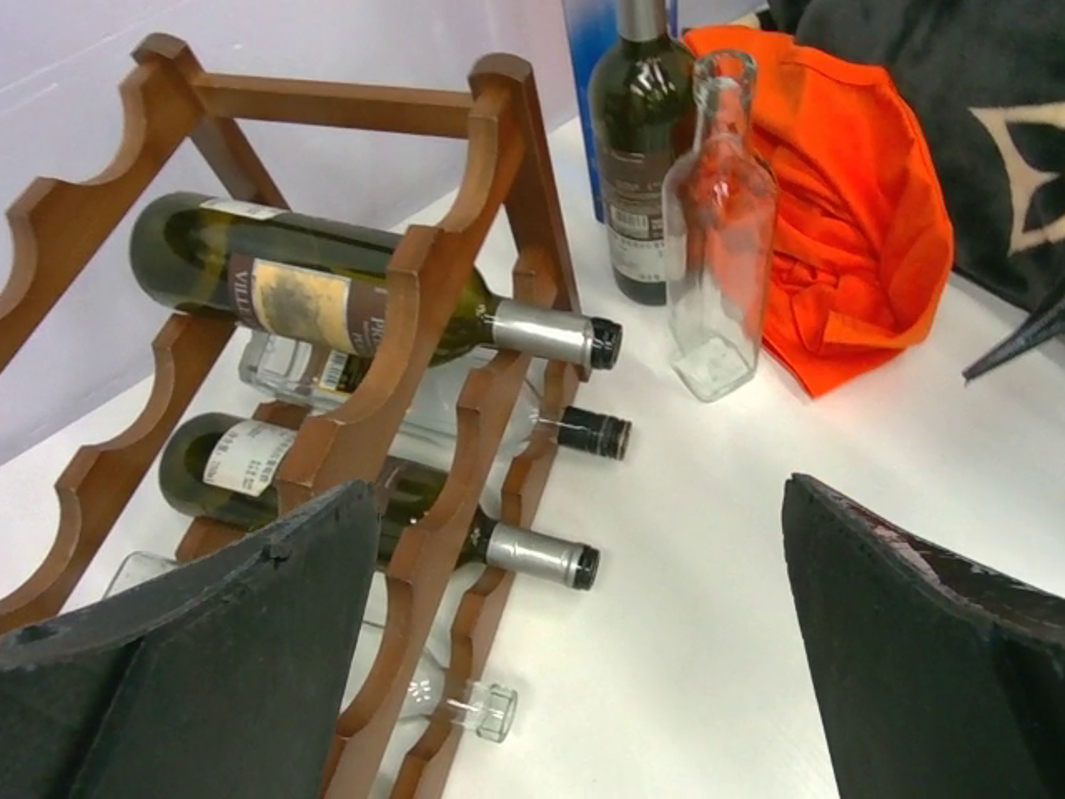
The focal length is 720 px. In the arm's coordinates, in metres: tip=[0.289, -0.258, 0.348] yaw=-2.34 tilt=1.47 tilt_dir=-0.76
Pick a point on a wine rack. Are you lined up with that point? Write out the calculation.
Wine rack: at (185, 104)
Going straight down, the gripper lands at: (658, 740)
Gap right in the picture ≈ -0.236 m
Gap up in the picture ≈ 0.300 m
Picture right, in the arm's axes = (cos(yaw), sin(yaw)) = (cos(-2.34), sin(-2.34)) = (-0.696, -0.718)
Picture up, in the arm's axes = (-sin(yaw), cos(yaw)) = (0.718, -0.696)
Move = gap right × picture right + gap up × picture up = -0.236 × (-0.696, -0.718) + 0.300 × (0.718, -0.696) = (0.380, -0.039) m
New position = tip + move = (0.289, -0.258) + (0.380, -0.039) = (0.669, -0.297) m
Distance to move = √(0.380² + (-0.039)²) = 0.382 m
Lined up (within 0.02 m)? 0.382 ≥ 0.02, so no
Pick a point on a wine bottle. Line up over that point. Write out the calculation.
Wine bottle: at (308, 375)
Going straight down, the gripper lands at: (658, 740)
Gap right in the picture ≈ -0.227 m
Gap up in the picture ≈ 0.230 m
Picture right, in the arm's axes = (cos(yaw), sin(yaw)) = (cos(-2.34), sin(-2.34)) = (-0.696, -0.718)
Picture up, in the arm's axes = (-sin(yaw), cos(yaw)) = (0.718, -0.696)
Move = gap right × picture right + gap up × picture up = -0.227 × (-0.696, -0.718) + 0.230 × (0.718, -0.696) = (0.323, 0.003) m
New position = tip + move = (0.289, -0.258) + (0.323, 0.003) = (0.612, -0.255) m
Distance to move = √(0.323² + 0.003²) = 0.323 m
Lined up before the move (within 0.02 m)? 0.323 ≥ 0.02, so no
